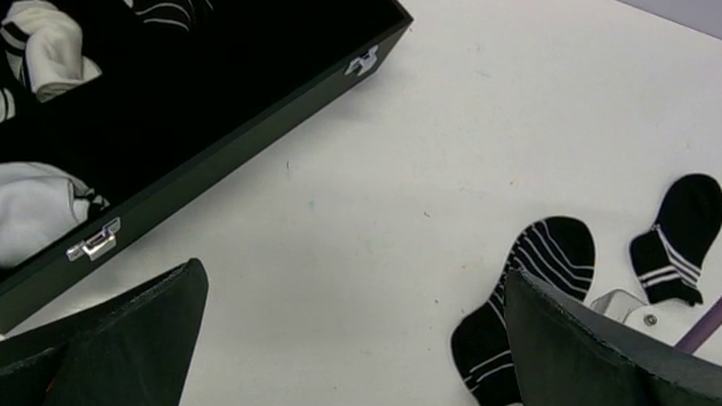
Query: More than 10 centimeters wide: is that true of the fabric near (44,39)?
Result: no
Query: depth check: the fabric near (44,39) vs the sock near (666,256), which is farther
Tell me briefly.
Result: The sock, by depth.
